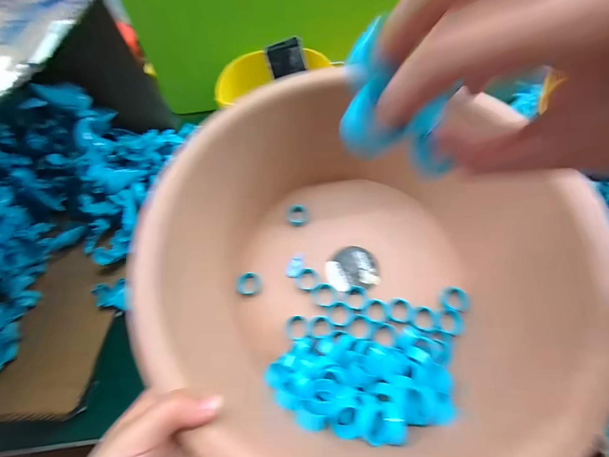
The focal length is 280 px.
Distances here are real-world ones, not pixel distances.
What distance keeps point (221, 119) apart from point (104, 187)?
26.3 centimetres

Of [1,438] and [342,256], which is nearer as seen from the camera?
[342,256]

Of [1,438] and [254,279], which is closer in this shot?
[254,279]

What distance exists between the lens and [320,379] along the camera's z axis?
0.237 meters

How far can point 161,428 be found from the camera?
0.521 feet

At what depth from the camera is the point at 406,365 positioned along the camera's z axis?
247mm

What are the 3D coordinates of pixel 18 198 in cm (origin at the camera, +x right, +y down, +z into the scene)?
(-41.8, -4.4, 40.3)

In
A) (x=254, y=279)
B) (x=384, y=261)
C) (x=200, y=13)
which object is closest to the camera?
(x=254, y=279)

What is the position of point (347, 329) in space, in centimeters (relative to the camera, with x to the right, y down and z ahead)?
(4.7, 11.0, 29.9)

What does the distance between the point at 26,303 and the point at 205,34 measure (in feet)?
1.711

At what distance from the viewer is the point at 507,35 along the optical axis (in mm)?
76

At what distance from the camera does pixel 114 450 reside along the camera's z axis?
152 millimetres

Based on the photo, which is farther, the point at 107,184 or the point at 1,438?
the point at 1,438

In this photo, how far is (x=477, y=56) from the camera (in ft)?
0.264

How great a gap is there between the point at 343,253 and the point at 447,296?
123 mm

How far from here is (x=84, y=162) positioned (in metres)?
0.407

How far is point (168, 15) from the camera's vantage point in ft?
1.519

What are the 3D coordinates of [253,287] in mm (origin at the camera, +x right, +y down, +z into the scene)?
(-61, 71, 330)

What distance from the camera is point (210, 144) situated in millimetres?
259

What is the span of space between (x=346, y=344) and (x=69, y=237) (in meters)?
0.421

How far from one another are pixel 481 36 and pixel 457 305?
0.282 meters

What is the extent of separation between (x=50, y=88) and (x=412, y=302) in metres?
0.592

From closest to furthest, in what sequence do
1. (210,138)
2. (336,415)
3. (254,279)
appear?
(336,415)
(210,138)
(254,279)
